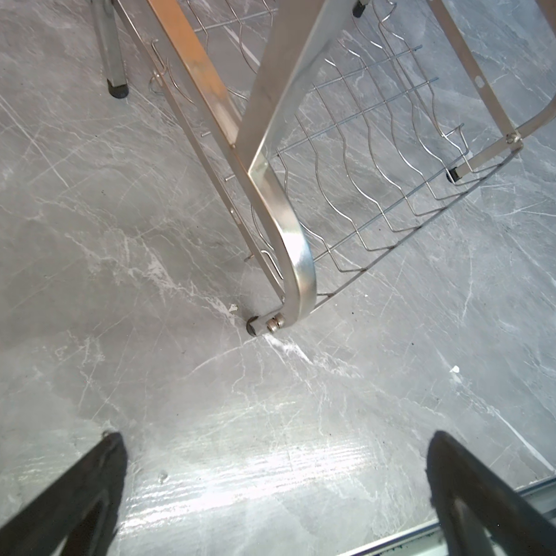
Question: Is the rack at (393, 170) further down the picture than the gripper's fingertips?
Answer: No

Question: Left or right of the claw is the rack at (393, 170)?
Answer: Right

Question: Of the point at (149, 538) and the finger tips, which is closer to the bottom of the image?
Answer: The point at (149, 538)

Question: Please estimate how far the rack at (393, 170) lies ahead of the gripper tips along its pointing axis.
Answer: 30.9 centimeters

